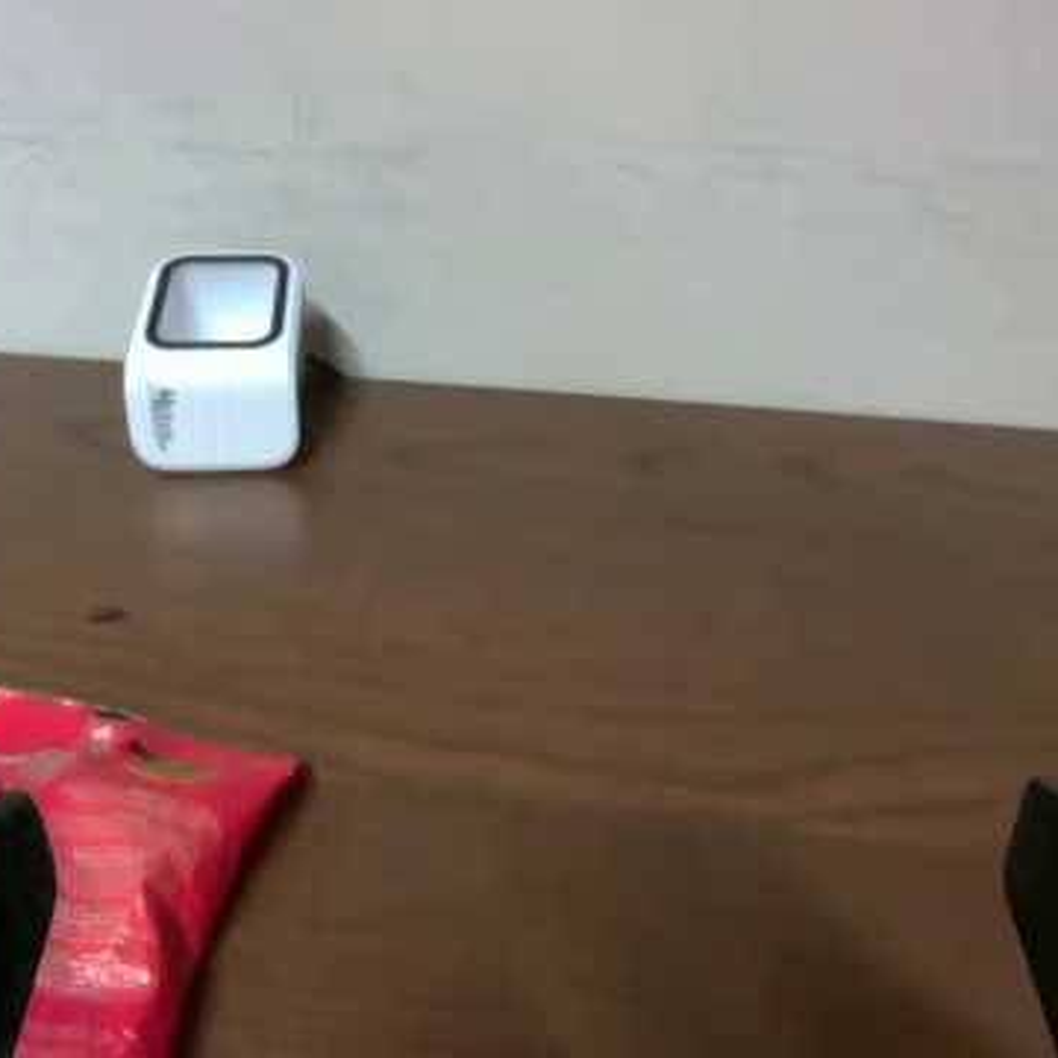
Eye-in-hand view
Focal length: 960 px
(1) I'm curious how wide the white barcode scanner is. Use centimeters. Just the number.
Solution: 8.5
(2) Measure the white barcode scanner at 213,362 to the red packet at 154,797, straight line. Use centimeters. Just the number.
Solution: 26.6
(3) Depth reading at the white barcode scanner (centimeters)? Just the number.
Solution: 47.8
